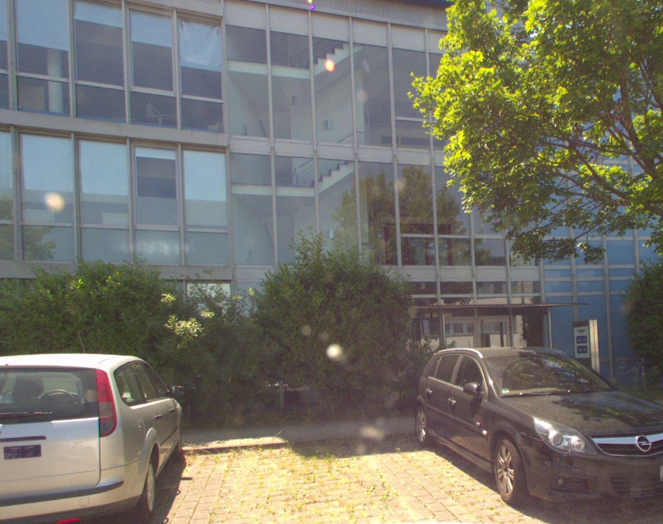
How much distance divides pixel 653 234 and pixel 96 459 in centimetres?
861

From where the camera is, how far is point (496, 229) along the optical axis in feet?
23.0

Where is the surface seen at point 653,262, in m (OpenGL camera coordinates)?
(11.14, 0.10, -15.11)

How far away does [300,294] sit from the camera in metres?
9.93

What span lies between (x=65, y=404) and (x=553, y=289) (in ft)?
47.9

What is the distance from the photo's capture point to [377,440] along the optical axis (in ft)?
24.4

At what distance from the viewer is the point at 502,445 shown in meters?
4.12

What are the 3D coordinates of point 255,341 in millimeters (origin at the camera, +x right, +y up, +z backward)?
(-1380, -1517, -9296)

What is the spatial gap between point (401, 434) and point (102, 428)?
5.16 m

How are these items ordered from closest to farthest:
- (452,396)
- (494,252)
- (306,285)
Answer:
1. (452,396)
2. (306,285)
3. (494,252)

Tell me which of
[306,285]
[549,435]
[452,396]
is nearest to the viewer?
[549,435]

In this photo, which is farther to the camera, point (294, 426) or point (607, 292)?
point (607, 292)

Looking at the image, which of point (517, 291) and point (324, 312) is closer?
point (324, 312)

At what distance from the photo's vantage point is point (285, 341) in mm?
9689

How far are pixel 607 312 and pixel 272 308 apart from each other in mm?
11468

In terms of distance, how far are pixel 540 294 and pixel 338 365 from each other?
8514 millimetres

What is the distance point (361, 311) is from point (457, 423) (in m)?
4.52

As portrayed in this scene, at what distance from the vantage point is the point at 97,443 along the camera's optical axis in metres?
3.62

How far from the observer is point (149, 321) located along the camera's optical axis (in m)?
9.32

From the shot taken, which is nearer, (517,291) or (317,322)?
(317,322)

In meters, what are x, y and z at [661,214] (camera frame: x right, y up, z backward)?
(5.18, 0.77, -6.93)

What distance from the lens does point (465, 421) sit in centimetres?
512

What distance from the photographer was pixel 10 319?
9130 millimetres
